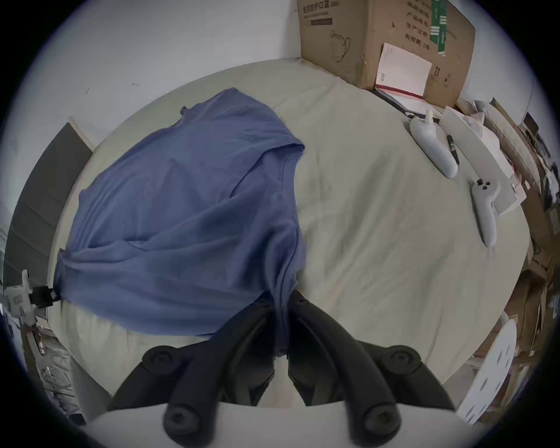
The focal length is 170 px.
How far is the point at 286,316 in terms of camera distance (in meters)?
0.08

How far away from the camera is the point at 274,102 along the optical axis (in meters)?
0.28

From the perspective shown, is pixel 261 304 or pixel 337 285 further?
pixel 337 285

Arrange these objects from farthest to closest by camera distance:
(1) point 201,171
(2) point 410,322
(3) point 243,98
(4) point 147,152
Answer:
(3) point 243,98, (4) point 147,152, (1) point 201,171, (2) point 410,322

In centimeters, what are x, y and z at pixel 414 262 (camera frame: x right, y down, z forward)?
(13.5, 3.8, 12.8)

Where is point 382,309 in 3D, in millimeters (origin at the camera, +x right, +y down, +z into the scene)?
(90, 75, 116)

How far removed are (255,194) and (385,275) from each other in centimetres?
14.7

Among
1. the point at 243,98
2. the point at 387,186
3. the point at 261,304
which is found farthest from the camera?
the point at 243,98

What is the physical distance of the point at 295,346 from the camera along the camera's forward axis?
0.239 feet

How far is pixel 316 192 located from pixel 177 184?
178mm

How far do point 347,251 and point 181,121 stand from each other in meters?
0.40

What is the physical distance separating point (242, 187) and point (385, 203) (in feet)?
0.53

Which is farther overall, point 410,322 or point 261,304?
point 410,322

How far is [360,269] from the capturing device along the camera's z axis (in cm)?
13.3

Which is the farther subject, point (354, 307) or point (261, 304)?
point (354, 307)

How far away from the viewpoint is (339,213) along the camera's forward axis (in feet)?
0.52

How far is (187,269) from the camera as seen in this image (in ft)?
0.46

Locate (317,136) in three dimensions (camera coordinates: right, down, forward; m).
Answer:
(0.054, -0.127, 0.214)

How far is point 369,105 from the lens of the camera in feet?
0.85

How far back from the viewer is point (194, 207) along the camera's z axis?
16.8 centimetres

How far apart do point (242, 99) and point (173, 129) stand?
0.526 ft

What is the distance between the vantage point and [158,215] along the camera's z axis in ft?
0.56

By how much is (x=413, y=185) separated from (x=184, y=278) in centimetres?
28.5
